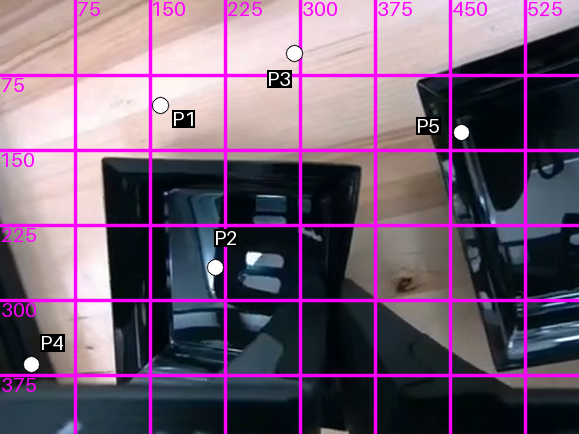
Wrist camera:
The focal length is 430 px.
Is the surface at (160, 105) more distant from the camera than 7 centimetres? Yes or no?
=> Yes
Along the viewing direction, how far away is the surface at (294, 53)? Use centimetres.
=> 9.5
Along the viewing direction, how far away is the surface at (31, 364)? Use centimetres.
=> 12.7
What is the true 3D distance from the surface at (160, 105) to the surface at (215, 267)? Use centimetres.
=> 4.2
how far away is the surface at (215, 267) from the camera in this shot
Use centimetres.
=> 10.8
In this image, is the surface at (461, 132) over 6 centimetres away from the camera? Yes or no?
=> Yes
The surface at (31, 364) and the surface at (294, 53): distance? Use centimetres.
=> 11.7
